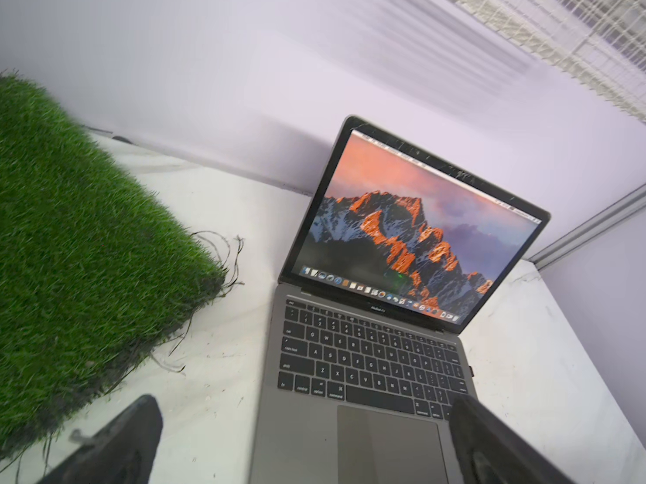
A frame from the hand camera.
Prompt: If I draw an arrow from the laptop to the gripper, does it point right or left?
[A] right
[B] left
Response: B

Prompt: To approach the laptop from its side facing away from the gripper, should you come in from the right or left, in the camera's view?
[A] left
[B] right
Response: B

